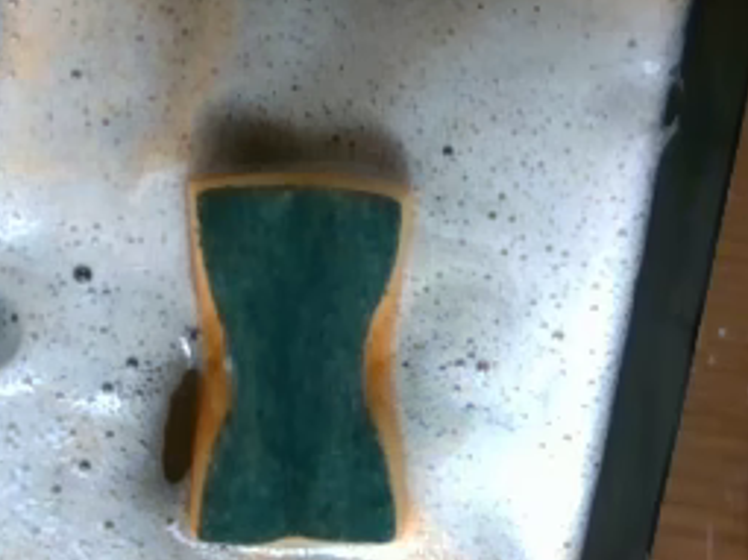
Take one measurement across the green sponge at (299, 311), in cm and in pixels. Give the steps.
Actual size ≈ 9.0 cm
Edge pixels: (295, 547), (302, 175)
Size in the image = √((302 − 295)² + (547 − 175)²) = 372 px
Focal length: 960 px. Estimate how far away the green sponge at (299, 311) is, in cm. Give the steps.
Depth = focal length × actual size / size in the image = 960 × 9.0 / 372 = 23.2 cm
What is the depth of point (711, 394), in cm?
27.5
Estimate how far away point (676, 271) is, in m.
0.258
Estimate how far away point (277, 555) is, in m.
0.257
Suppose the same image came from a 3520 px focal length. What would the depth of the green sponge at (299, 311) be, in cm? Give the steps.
Depth = focal length × actual size / size in the image = 3520 × 9.0 / 372 = 85.2 cm
